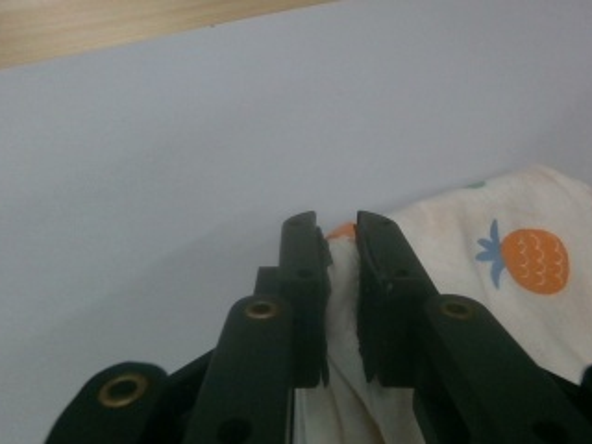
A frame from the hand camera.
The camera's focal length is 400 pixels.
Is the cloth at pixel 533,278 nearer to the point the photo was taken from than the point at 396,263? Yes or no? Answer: no
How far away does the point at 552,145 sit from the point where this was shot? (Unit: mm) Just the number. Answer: 205
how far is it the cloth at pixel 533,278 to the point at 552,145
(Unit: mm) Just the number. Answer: 108
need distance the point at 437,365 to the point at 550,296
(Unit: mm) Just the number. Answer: 86
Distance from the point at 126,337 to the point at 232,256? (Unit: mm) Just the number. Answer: 40
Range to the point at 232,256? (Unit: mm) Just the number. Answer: 135
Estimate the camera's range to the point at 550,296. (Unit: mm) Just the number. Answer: 127
